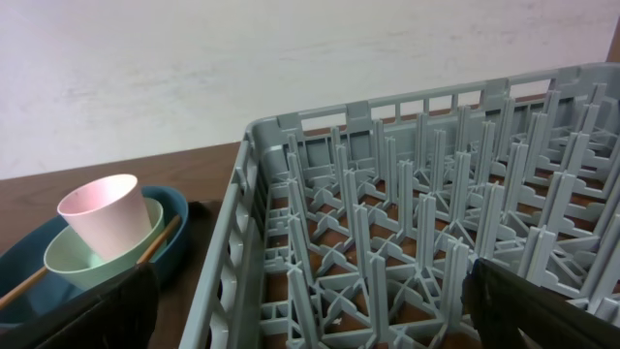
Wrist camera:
the chopstick seen at <22, 287> sideways distance from gripper (cm) ... left 26.5
the pink cup along-axis offset from the fingertips (cm) ... 18.8
sensor-to-chopstick seen at <22, 287> distance (cm) ... 29.0
sideways move to the pink cup (cm) ... left 20.0
the grey rack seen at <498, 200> forward separation from the jaw tips along the tool axis (cm) ... 14.1
